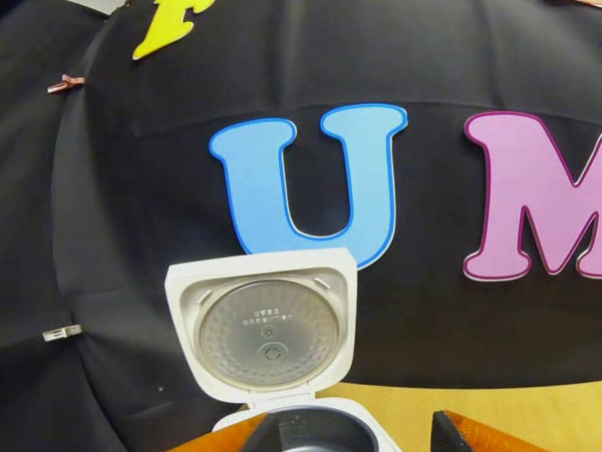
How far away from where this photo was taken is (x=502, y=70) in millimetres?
367

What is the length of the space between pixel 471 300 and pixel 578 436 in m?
0.411

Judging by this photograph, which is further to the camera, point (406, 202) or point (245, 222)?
point (245, 222)

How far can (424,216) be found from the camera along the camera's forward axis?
466 millimetres

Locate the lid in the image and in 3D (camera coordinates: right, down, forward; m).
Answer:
(261, 326), at (-0.054, 0.146, 0.393)

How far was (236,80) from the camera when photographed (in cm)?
52.0

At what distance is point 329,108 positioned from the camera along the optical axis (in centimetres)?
47.6

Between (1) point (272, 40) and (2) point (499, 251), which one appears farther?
(1) point (272, 40)

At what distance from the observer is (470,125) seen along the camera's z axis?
0.403 m

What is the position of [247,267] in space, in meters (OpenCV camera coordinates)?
(-0.063, 0.054, 0.367)

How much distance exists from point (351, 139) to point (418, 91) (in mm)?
135

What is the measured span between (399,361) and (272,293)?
358 millimetres

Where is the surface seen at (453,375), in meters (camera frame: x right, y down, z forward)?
(0.311, 0.347, 0.534)

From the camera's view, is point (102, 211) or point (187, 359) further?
point (102, 211)

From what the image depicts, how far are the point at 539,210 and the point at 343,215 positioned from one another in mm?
317

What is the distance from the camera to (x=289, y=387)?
42.4 cm

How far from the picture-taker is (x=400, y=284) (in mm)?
510

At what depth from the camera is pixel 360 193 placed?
48.8 cm
